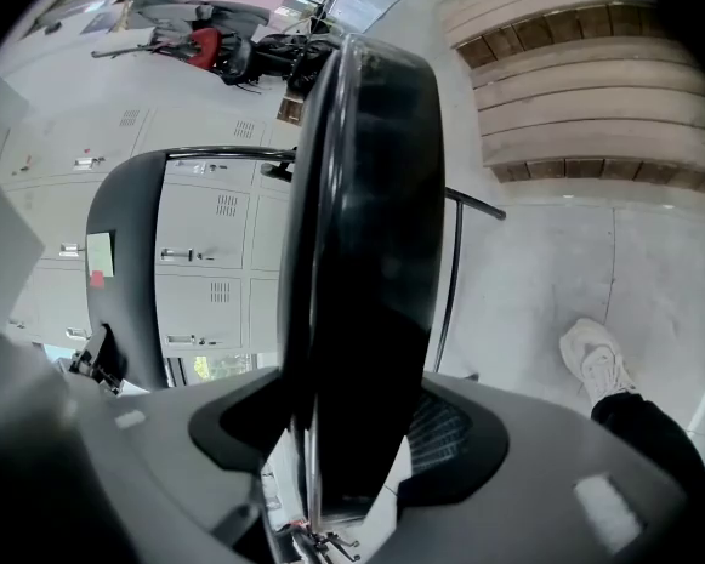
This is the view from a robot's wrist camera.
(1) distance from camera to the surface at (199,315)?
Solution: 50.3 centimeters
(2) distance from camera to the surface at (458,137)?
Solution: 45.5 centimeters
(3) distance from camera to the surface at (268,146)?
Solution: 53.4 centimeters
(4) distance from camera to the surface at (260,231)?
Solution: 58.0 centimeters
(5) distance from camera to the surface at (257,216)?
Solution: 56.7 centimeters
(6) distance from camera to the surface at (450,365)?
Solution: 48.9 centimeters
